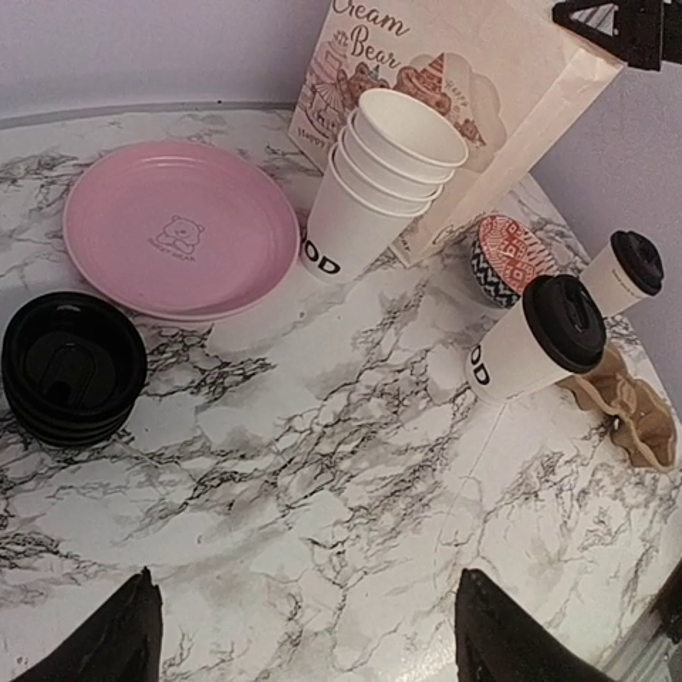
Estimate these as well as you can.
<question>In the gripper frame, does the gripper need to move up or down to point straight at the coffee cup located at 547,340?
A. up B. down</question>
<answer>B. down</answer>
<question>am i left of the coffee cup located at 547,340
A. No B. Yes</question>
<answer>B. Yes</answer>
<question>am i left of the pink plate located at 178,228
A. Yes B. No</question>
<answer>B. No</answer>
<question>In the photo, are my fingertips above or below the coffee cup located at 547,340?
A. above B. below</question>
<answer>B. below</answer>
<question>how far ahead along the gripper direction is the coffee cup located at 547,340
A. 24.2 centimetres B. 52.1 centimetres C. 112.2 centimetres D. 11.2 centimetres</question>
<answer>A. 24.2 centimetres</answer>
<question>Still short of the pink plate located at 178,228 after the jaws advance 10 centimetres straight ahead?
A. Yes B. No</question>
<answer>A. Yes</answer>
